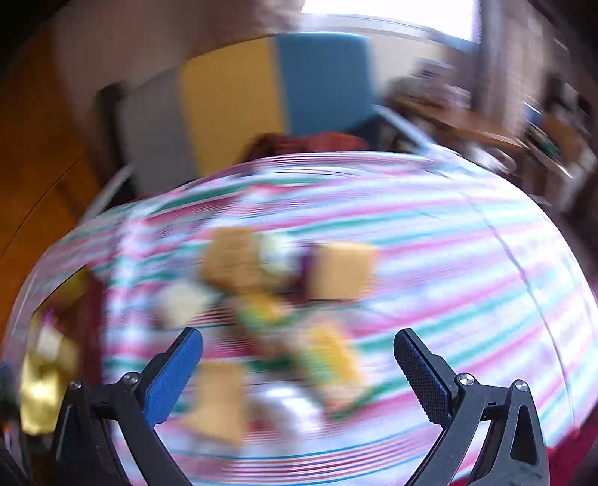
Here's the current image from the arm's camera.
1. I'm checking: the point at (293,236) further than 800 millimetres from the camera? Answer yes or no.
No.
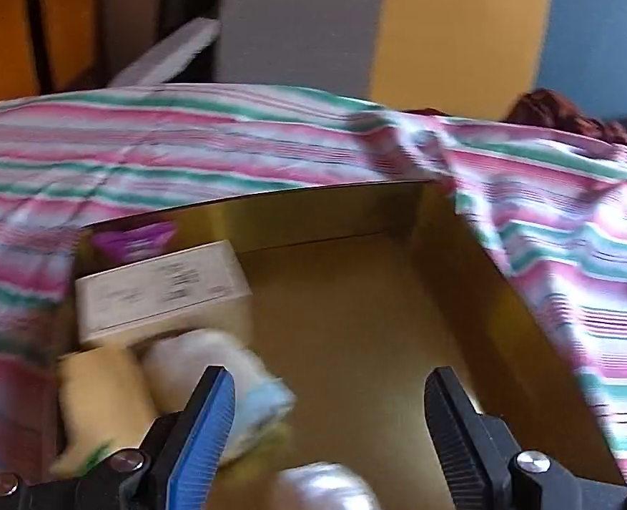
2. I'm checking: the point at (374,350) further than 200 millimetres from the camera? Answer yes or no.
Yes.
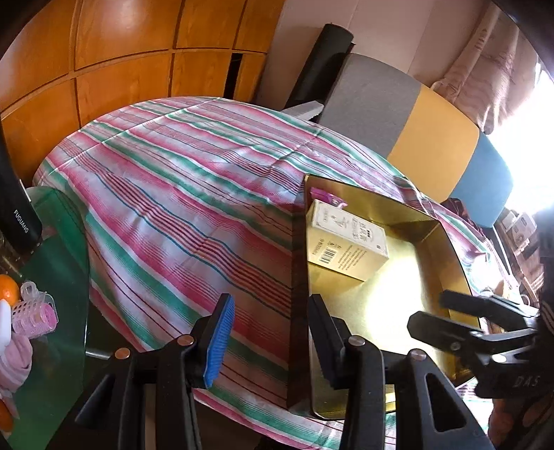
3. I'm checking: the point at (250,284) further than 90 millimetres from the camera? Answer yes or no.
Yes.
